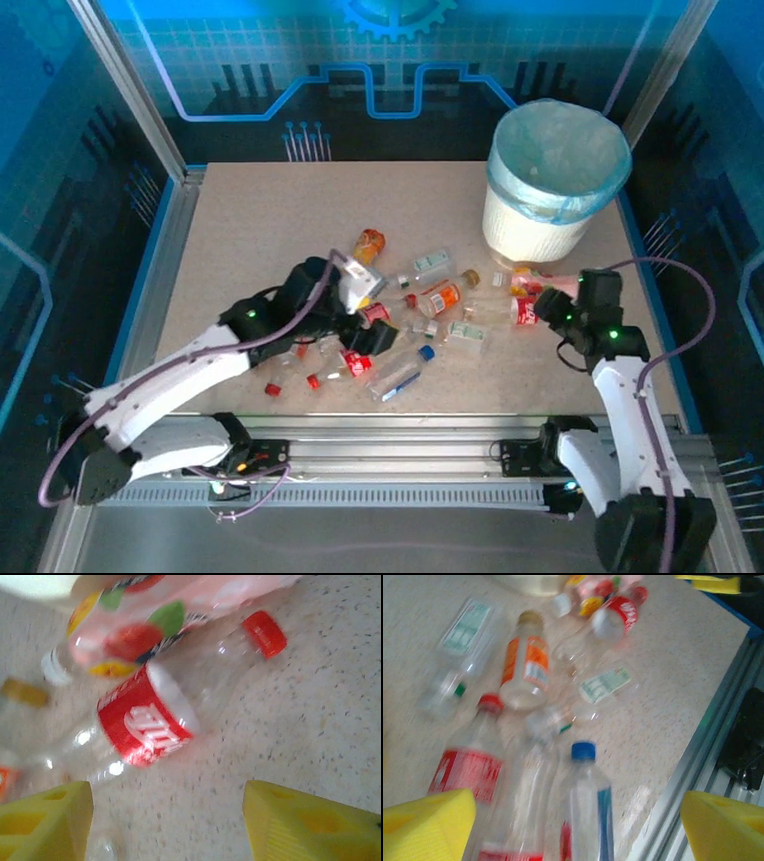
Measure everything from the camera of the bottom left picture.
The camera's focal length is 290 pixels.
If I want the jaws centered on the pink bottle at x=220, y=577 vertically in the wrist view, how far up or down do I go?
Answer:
Jog 5.7 cm up.
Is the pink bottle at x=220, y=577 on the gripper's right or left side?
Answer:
For the pink bottle at x=220, y=577, it's right.
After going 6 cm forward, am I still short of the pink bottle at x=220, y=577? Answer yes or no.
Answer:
Yes
